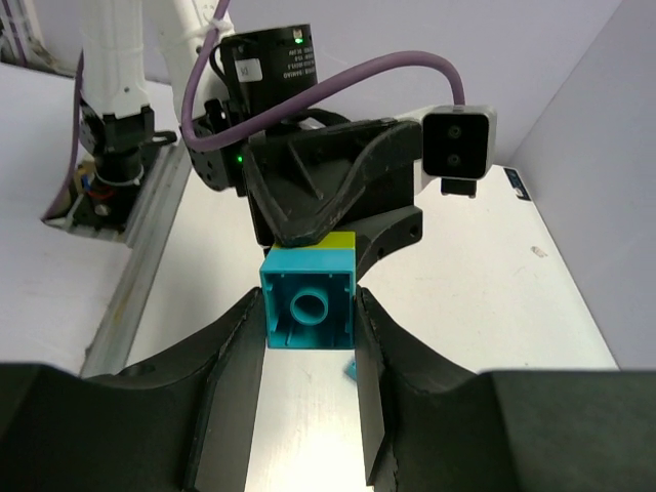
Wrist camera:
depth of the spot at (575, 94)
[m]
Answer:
0.797 m.
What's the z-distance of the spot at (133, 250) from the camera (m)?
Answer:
0.541 m.
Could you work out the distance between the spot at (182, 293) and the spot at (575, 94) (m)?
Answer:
0.826 m.
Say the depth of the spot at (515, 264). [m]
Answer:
0.719 m.
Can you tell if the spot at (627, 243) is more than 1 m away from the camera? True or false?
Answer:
False.
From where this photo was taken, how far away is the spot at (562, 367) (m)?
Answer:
0.592 m.
